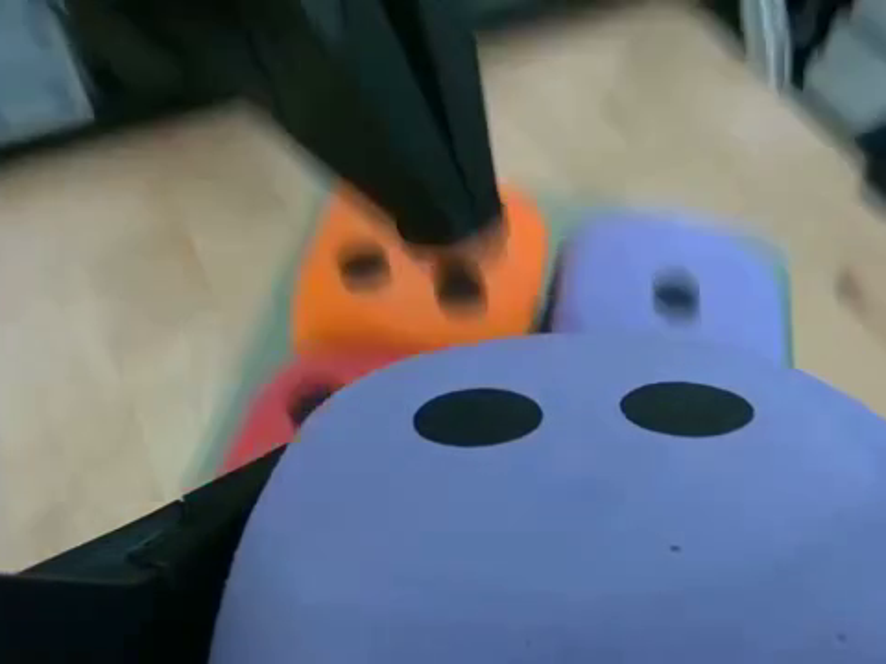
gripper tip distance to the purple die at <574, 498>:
4.9 centimeters
